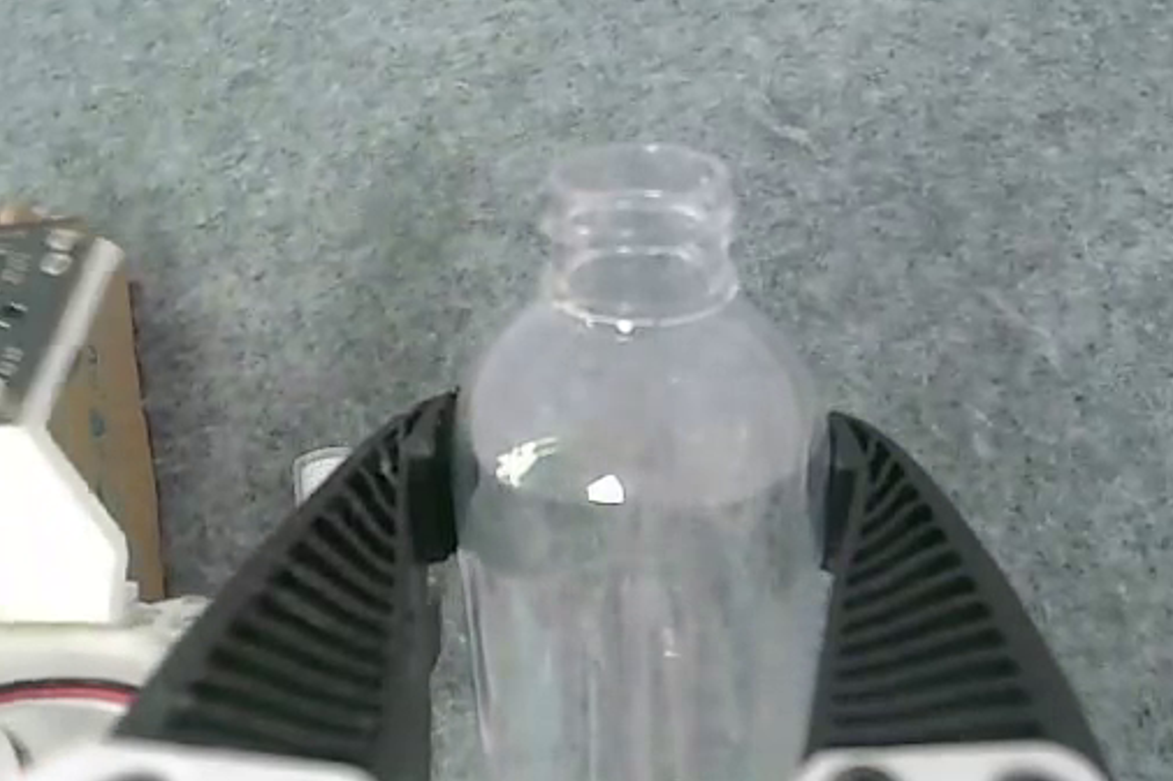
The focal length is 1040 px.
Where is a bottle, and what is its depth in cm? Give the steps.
Location: (640, 420)
Edges: (460, 491), (816, 483)
Span in the image = √((816 − 460)² + (491 − 483)²) = 356 px
Physical span ≈ 4.5 cm
Distance = focal length × physical span ÷ span in the image = 1040 × 4.5 ÷ 356 = 13.1 cm
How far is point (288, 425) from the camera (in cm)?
33.4
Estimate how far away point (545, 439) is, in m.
0.128
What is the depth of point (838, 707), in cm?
9.1
